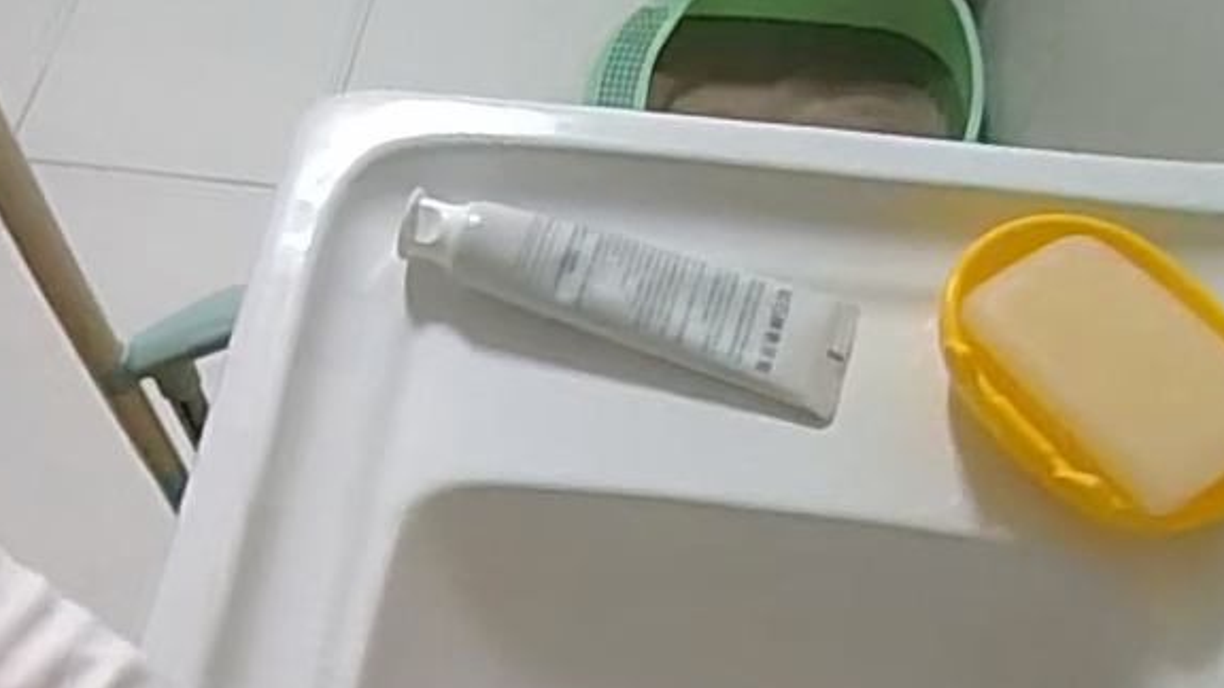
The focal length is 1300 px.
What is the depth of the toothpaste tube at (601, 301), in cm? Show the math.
Edges: (409, 197), (847, 368)
Physical size ≈ 18.9 cm
Size in the image = √((847 − 409)² + (368 − 197)²) = 470 px
Distance from the camera = focal length × physical size ÷ size in the image = 1300 × 18.9 ÷ 470 = 52.3 cm
